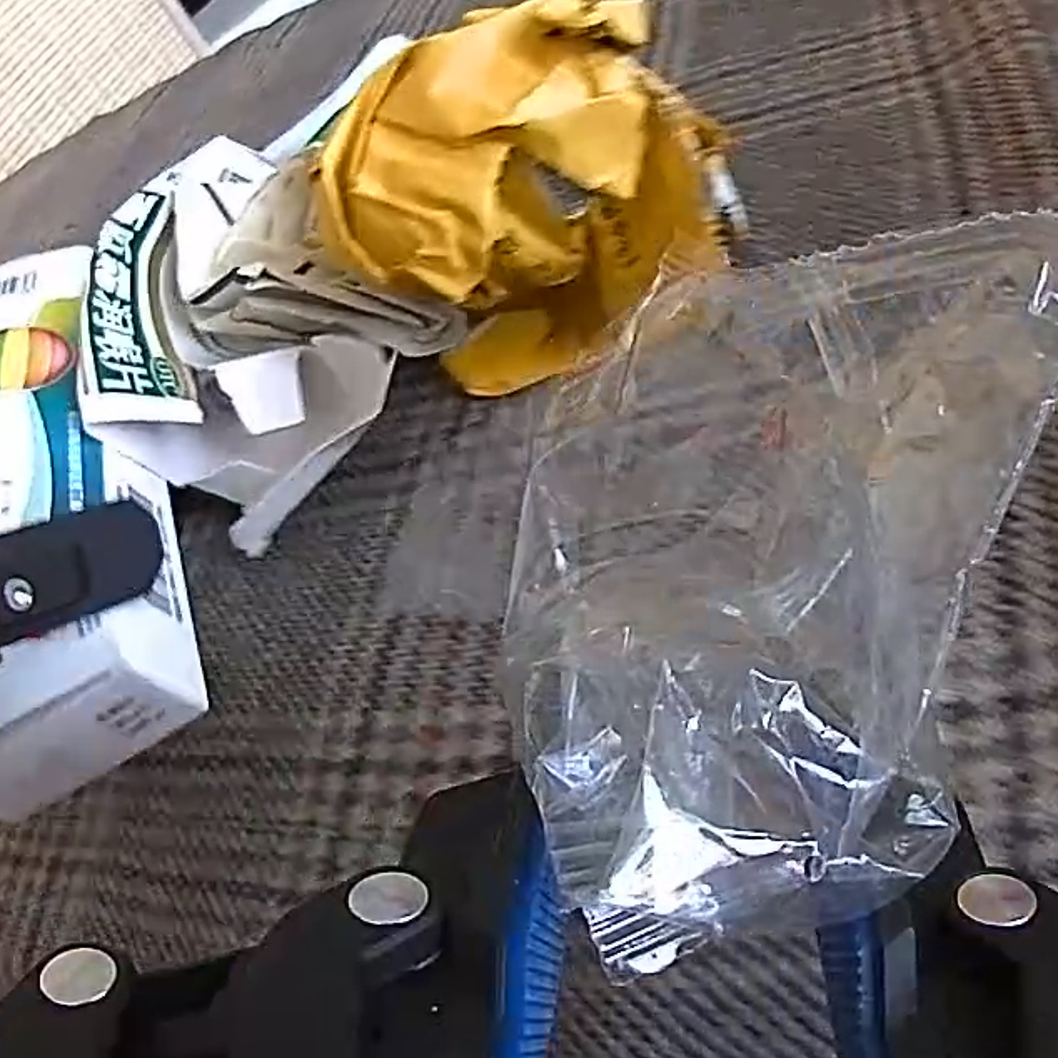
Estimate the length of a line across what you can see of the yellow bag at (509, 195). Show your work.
Actual span ≈ 7.2 cm
Edges: (363, 275), (684, 101)
Apparent span = √((684 − 363)² + (275 − 101)²) = 365 px
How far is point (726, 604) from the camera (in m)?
0.10
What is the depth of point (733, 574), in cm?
9.8
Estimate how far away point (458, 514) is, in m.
0.22
